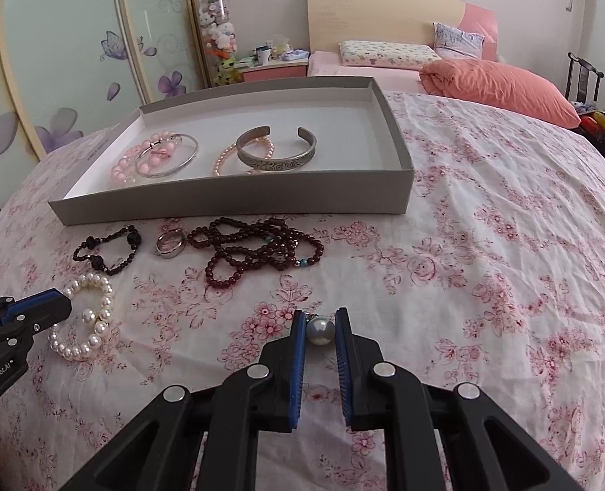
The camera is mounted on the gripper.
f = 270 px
By my estimate, the point at (x=147, y=163) is 23.2 centimeters from the camera.
A straight line from the point at (x=391, y=347) to the point at (x=147, y=163) would be 26.0 centimeters long.
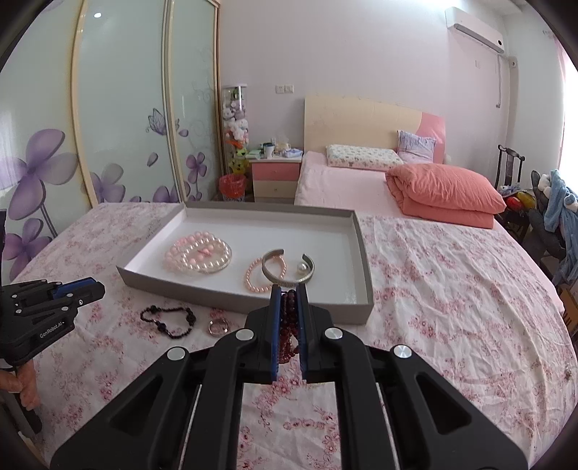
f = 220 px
By my estimate, the point at (x=412, y=68) is 148.5 centimeters from the camera.
A straight line from the point at (x=344, y=199) to the point at (x=179, y=59) would be 160.6 centimeters long.
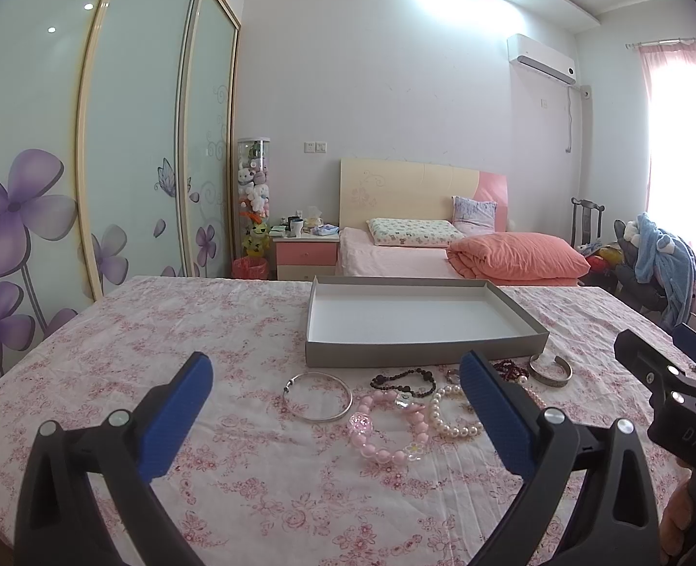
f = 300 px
By my estimate, the point at (x=483, y=138) is 219.3 centimeters from the camera.
A straight line from the point at (x=483, y=138) to the point at (x=328, y=260) would be 171.9 centimeters long.
